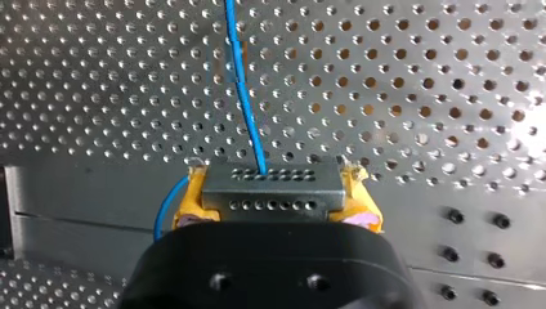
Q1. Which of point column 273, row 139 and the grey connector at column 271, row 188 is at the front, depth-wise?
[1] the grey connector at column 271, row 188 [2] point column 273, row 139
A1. 1

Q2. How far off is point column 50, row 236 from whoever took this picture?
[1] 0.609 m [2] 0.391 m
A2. 2

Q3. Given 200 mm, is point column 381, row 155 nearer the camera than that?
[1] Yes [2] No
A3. 2

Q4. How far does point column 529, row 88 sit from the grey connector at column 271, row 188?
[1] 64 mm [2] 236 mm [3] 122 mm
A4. 2

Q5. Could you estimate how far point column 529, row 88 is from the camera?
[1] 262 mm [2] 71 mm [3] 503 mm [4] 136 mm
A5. 1

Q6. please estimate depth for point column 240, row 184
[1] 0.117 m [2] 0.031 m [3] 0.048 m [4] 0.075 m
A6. 1

